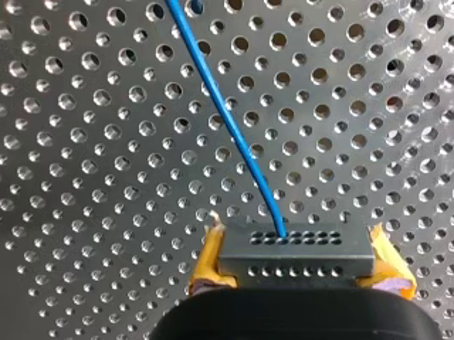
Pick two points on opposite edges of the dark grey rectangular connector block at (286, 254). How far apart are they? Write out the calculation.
Actual size ≈ 4.0 cm
Edge pixels: (220, 254), (373, 256)
Size in the image = √((373 − 220)² + (256 − 254)²) = 153 px
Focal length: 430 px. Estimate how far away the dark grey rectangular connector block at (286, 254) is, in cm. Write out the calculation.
Distance = focal length × actual size ÷ size in the image = 430 × 4.0 ÷ 153 = 11.2 cm
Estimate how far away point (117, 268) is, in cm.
29.2
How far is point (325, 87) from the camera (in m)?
0.234
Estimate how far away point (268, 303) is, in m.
0.080
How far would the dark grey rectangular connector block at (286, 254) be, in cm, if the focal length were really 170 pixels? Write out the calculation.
Distance = focal length × actual size ÷ size in the image = 170 × 4.0 ÷ 153 = 4.4 cm
